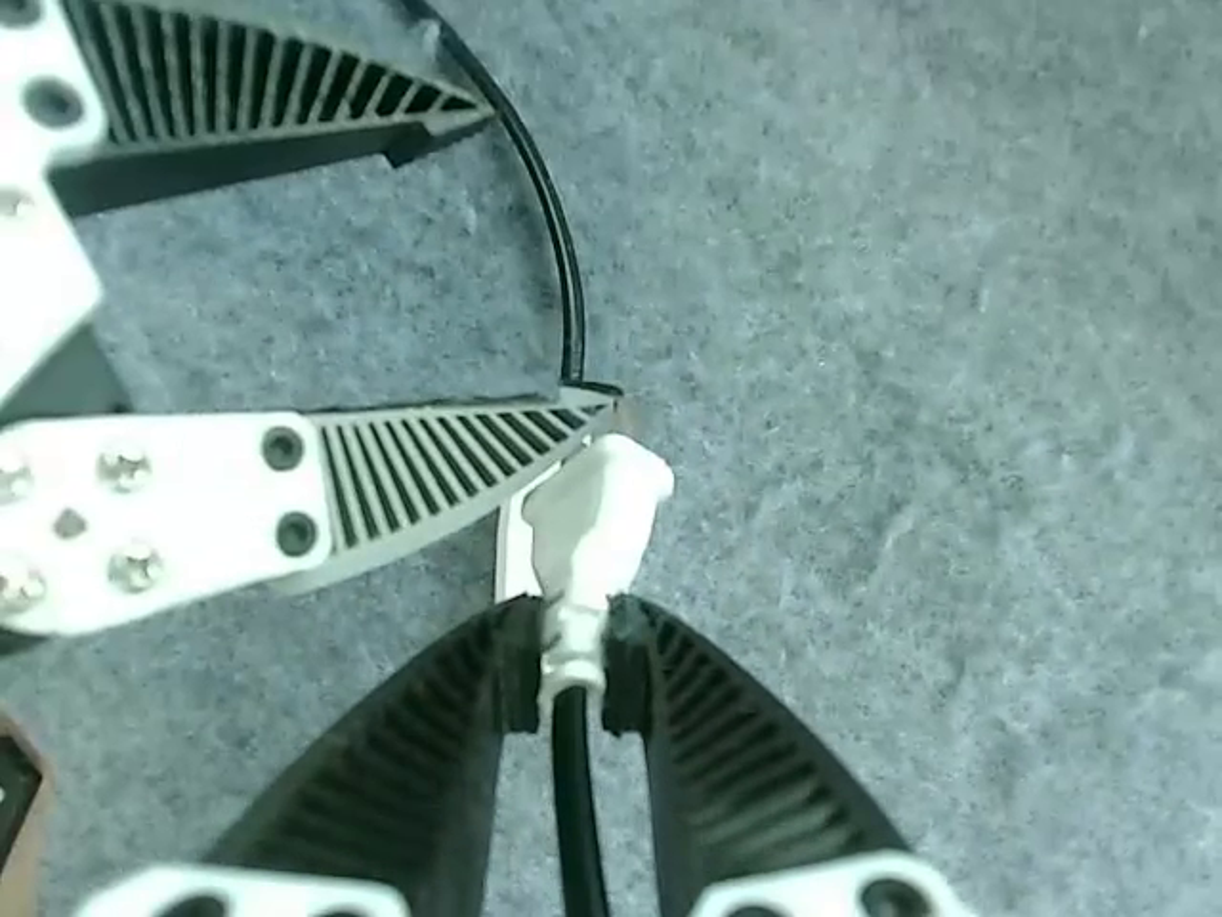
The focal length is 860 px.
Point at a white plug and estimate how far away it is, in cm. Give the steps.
Position in the image: (621, 482)
Opposite edges: (540, 663), (620, 434)
Size in pixels = sqrt((620 - 540)^2 + (663 - 434)^2) = 243 px
Physical size: about 3.6 cm
Distance = focal length * physical size / size in pixels = 860 * 3.6 / 243 = 12.7 cm
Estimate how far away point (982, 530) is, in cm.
21.5
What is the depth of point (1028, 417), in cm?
21.8
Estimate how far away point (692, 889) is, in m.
0.079
